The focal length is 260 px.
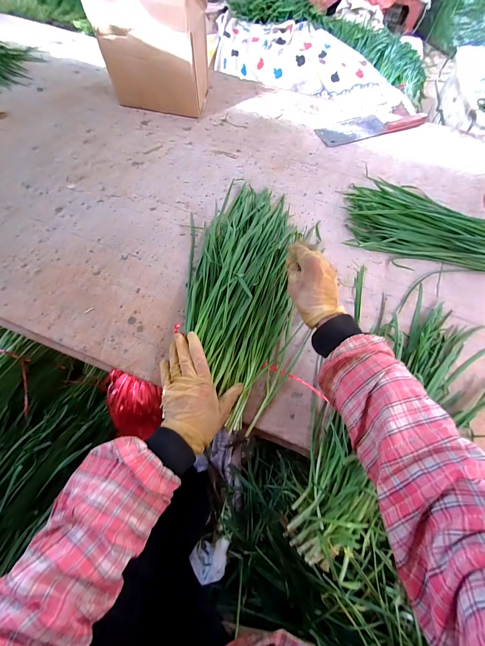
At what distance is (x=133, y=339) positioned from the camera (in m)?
0.441

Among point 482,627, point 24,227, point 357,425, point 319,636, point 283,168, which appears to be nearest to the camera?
point 482,627

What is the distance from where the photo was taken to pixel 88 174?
597 millimetres

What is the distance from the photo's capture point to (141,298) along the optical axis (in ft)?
1.551

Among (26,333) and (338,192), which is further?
(338,192)

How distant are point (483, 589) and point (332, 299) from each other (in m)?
0.286

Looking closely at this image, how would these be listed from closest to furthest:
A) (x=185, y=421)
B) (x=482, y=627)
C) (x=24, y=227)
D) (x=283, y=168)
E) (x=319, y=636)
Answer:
(x=482, y=627) < (x=185, y=421) < (x=319, y=636) < (x=24, y=227) < (x=283, y=168)

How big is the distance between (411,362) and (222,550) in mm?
510

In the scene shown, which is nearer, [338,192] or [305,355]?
[305,355]

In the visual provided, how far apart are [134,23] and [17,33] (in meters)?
0.598

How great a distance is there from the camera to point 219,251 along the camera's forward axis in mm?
480

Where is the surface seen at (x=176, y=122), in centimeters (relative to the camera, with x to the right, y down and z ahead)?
(-17.5, -53.1, 68.1)

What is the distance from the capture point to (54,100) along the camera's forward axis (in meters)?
0.699

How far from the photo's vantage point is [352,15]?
1.235 metres

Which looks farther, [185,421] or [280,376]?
[280,376]

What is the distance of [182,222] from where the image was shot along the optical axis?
21.52 inches

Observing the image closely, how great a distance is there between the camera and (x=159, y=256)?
0.513 metres

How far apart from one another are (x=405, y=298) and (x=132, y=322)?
0.509 meters

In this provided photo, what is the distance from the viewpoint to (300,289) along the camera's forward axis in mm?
362

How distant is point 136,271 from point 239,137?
1.520 ft

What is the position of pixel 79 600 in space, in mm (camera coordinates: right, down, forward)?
(-146, 249, 231)

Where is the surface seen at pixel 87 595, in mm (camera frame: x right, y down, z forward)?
(-146, 256, 242)

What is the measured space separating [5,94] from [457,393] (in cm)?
126.6
